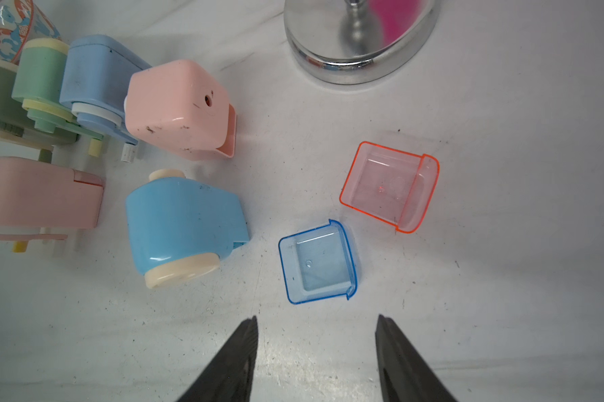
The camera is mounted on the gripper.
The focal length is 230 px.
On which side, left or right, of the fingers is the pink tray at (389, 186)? Right.
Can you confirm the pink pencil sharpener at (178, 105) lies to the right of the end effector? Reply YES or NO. NO.
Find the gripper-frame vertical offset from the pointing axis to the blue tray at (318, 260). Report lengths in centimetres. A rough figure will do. Down by 5 centimetres.
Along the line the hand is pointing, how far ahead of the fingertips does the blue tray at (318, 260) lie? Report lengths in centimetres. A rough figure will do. 10 centimetres.
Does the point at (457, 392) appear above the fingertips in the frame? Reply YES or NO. NO.
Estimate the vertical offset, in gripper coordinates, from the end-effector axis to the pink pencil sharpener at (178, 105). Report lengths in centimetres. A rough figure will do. Up by 7 centimetres.
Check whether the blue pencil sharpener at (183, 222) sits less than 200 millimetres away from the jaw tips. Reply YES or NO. YES.
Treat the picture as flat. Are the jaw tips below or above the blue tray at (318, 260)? Below.
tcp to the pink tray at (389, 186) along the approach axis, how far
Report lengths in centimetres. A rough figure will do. 12 centimetres.
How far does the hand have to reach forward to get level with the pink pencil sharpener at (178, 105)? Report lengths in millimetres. 120 millimetres.
